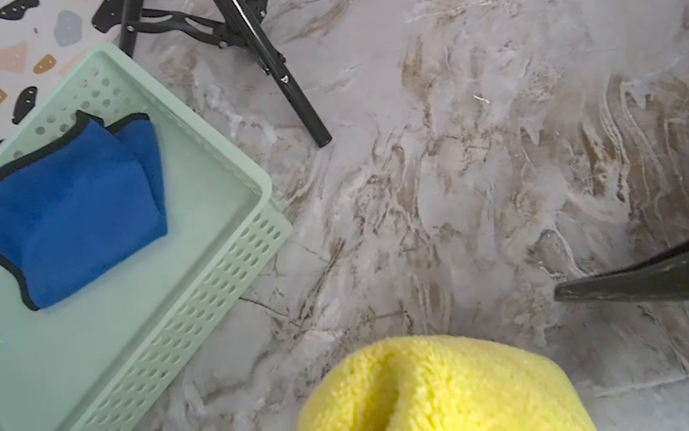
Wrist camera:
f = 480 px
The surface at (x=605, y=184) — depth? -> 15.5 in
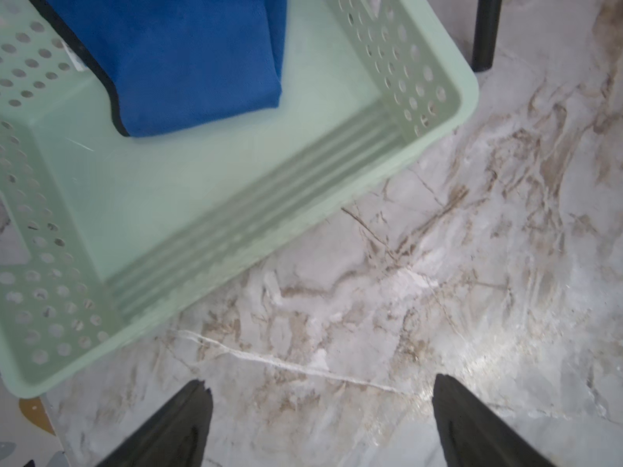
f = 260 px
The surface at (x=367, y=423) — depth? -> 8.5 in
